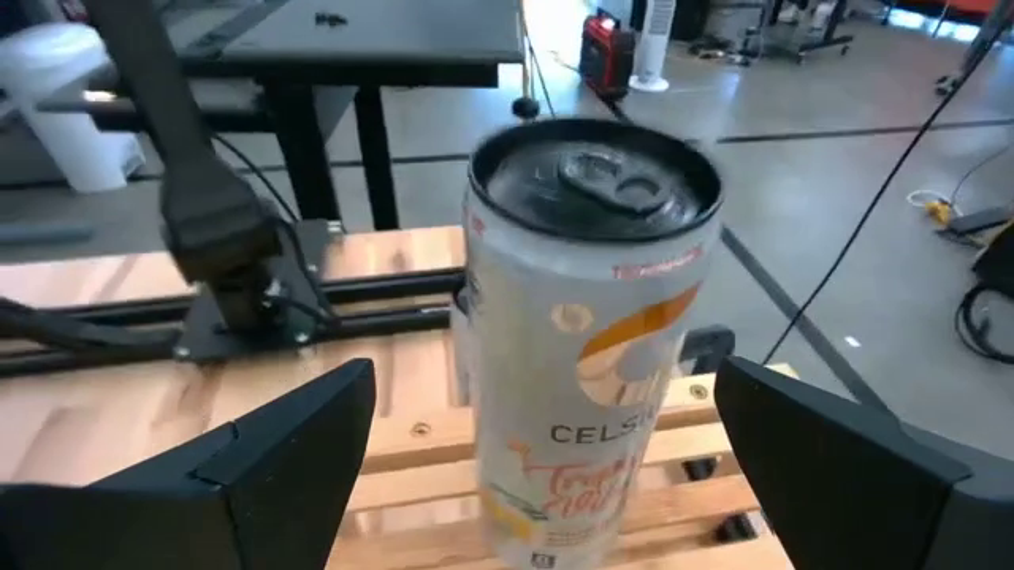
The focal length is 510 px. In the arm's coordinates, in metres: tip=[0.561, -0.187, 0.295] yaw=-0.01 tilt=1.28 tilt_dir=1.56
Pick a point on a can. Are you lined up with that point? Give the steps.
Can: at (587, 317)
Going straight down, the gripper lands at: (551, 376)
Error right in the picture ≈ 0.006 m
Error up in the picture ≈ 0.003 m
Picture right, in the arm's axes = (cos(yaw), sin(yaw)) = (cos(-0.01), sin(-0.01)) = (1.000, -0.010)
Picture up, in the arm's axes = (-sin(yaw), cos(yaw)) = (0.010, 1.000)
Move = error right × picture right + error up × picture up = 0.006 × (1.000, -0.010) + 0.003 × (0.010, 1.000) = (0.006, 0.003) m
New position = tip + move = (0.561, -0.187) + (0.006, 0.003) = (0.567, -0.184) m
Length of the move = √(0.006² + 0.003²) = 0.007 m
Lined up (within 0.02 m)? 0.007 < 0.02, so yes
